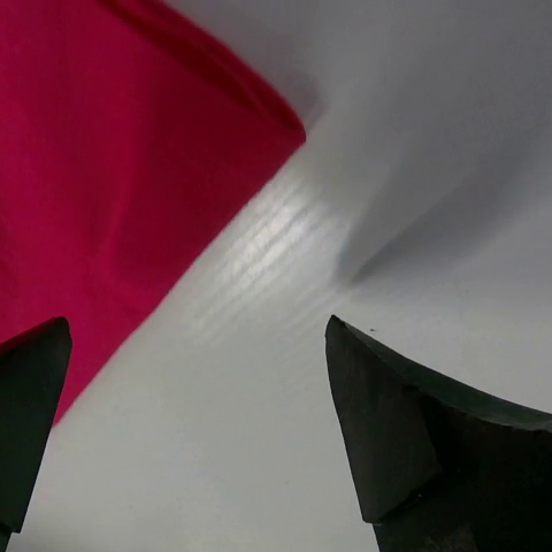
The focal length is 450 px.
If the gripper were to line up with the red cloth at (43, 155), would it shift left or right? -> Left
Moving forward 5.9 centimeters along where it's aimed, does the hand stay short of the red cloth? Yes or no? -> No
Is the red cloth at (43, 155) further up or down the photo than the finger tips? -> Up
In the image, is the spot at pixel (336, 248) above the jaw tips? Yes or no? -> Yes
